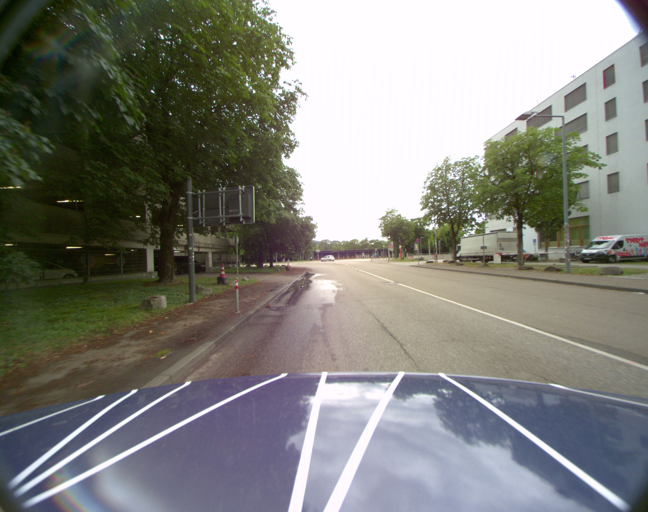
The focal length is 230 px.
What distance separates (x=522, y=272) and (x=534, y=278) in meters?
2.80

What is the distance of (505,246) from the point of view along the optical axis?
24.7 meters

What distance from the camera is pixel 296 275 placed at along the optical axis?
21.8m

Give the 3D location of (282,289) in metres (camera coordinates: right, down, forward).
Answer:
(-2.24, 1.63, 11.99)

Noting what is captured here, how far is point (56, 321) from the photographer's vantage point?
513 cm

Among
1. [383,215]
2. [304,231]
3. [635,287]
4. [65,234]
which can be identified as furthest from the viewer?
[383,215]

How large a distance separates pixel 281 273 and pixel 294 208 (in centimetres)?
769

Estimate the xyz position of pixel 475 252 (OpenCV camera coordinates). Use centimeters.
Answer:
(1867, -71, 2837)

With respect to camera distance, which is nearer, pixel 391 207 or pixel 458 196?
pixel 458 196

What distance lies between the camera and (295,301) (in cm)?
904

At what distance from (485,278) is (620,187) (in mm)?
23538

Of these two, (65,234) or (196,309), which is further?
(65,234)

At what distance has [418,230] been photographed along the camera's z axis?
56.5 metres

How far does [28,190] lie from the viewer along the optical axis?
2.67 m

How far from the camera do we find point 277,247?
31.0 meters

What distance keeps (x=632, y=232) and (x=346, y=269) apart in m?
27.1

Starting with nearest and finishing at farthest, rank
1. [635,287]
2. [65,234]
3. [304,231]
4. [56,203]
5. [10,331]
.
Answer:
[10,331] < [635,287] < [65,234] < [56,203] < [304,231]

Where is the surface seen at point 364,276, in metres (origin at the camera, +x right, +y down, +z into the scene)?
(3.03, 1.35, 17.66)

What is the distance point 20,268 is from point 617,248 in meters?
35.0

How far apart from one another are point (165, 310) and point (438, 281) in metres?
12.5

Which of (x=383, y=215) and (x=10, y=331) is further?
(x=383, y=215)

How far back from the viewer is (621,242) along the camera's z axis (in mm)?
19698

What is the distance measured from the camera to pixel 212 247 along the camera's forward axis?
911 inches
